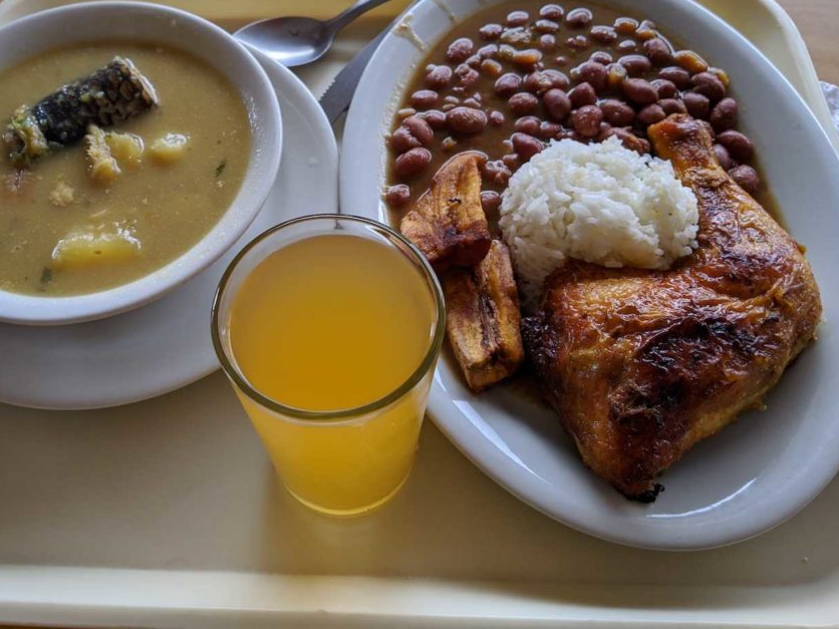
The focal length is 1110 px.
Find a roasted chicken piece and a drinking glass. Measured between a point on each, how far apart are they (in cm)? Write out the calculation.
Roasted chicken piece: at (674, 328), depth ≈ 41.5 cm
Drinking glass: at (334, 436), depth ≈ 36.5 cm
Offset across the image ≈ 13.0 cm
Depth offset = 41.5 - 36.5 = 5.0 cm
Total distance = √(offset across the image² + depth offset²) = √(13.0² + 5.0²) = 13.9 cm
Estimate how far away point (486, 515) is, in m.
0.417
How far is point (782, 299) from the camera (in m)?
0.424
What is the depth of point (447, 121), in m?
0.532
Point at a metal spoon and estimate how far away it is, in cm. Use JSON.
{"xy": [321, 34], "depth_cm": 57.9}
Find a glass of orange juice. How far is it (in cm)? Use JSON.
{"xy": [332, 354], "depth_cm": 38.9}
